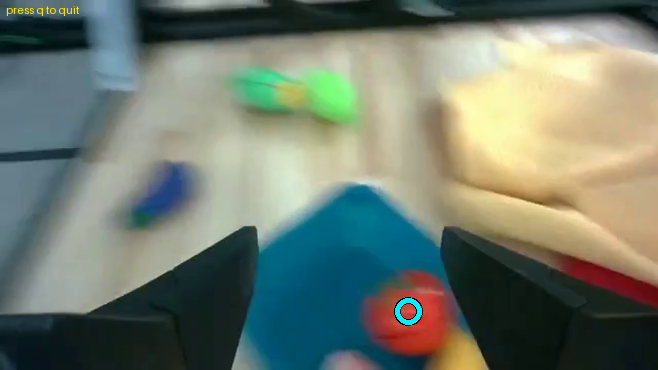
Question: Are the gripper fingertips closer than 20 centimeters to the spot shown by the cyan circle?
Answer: Yep.

